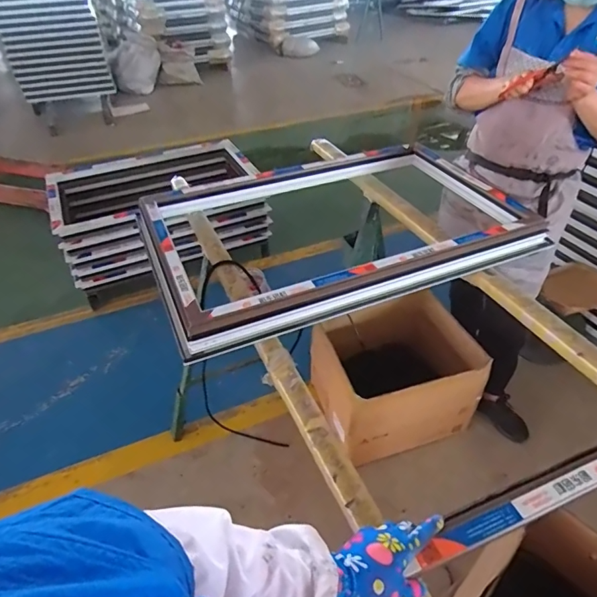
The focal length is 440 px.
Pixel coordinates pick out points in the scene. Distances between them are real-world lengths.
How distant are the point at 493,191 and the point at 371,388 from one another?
2.580 ft

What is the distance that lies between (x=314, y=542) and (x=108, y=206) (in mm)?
2642

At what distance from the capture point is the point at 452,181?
4.752 feet

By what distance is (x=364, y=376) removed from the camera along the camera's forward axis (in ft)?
5.49

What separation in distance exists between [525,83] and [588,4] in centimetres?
24.6

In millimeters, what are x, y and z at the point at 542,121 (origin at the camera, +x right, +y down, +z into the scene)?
(650, -471, 1182)

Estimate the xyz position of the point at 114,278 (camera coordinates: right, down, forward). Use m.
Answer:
(-0.967, -0.107, 2.328)

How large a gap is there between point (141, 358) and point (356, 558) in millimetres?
1767

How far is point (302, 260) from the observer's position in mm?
2618

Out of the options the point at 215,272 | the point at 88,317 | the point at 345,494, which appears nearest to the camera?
the point at 345,494

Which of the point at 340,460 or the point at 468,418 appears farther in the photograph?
the point at 468,418

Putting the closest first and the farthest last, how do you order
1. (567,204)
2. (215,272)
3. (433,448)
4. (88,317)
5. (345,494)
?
(345,494) < (215,272) < (567,204) < (433,448) < (88,317)

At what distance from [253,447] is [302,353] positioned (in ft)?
1.33

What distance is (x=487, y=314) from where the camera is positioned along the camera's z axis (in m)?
1.69

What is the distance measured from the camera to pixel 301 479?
5.130 feet

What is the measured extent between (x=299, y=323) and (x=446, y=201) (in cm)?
88.1

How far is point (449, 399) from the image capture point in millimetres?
1517

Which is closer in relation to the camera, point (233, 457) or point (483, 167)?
point (483, 167)

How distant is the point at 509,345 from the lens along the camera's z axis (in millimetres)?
1670

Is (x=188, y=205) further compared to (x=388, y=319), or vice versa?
(x=388, y=319)

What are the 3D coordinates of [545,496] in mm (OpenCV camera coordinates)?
(336, 270, 604)

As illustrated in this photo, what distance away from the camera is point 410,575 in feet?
1.75

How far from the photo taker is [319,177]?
60.06 inches
